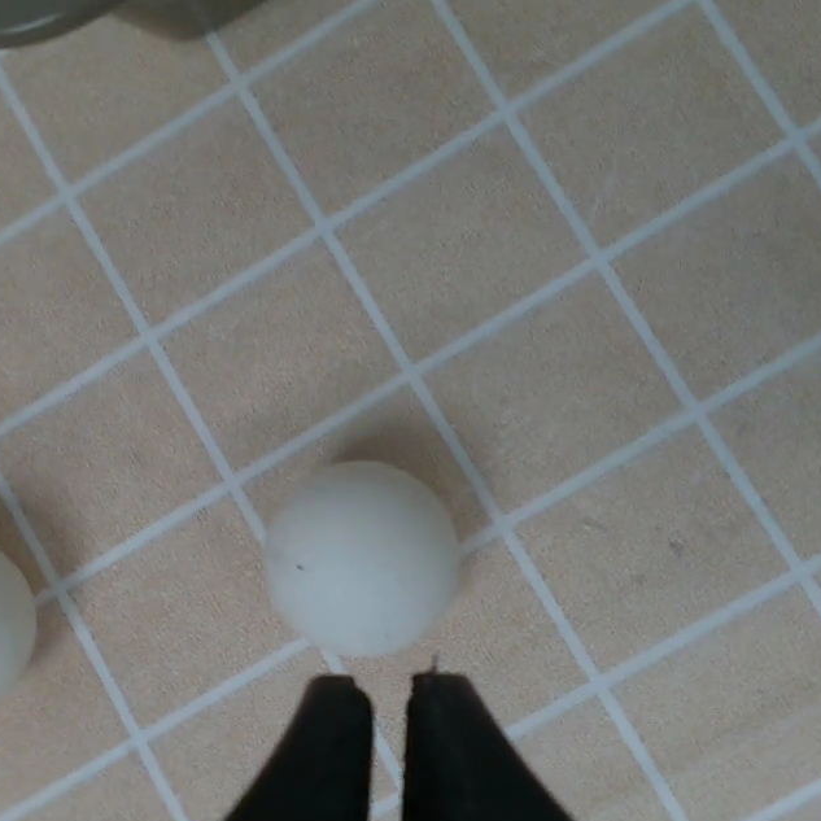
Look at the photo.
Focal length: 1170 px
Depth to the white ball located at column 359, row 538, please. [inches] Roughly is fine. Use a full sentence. The z-distance from the camera to the white ball located at column 359, row 538 is 9 inches.
